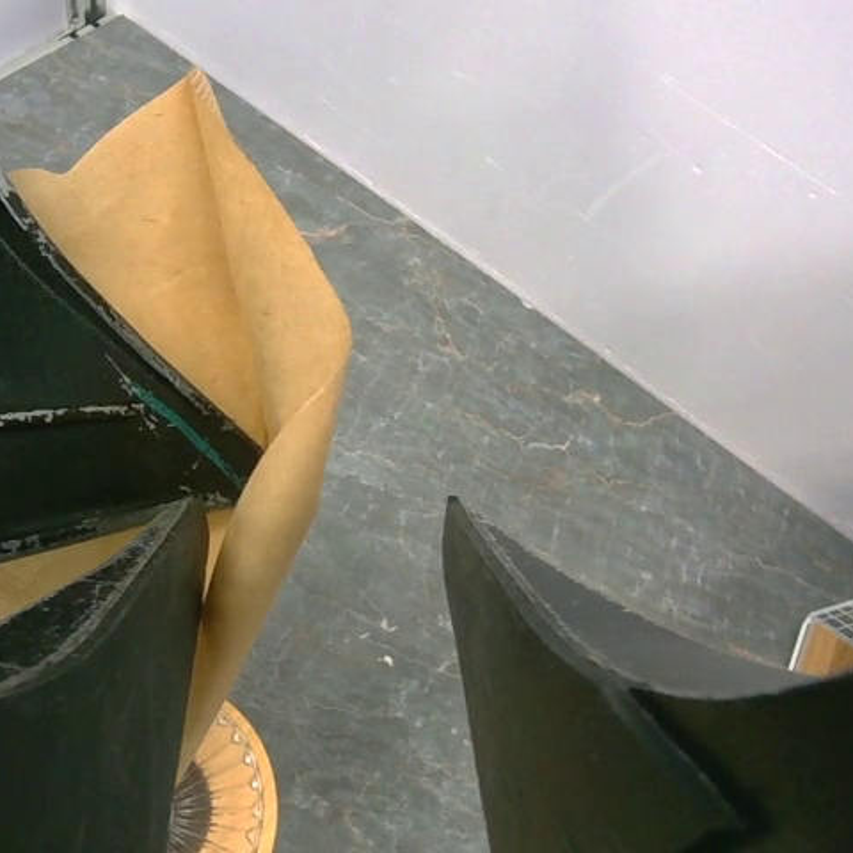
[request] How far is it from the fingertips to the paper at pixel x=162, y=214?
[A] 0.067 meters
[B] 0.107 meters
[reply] A
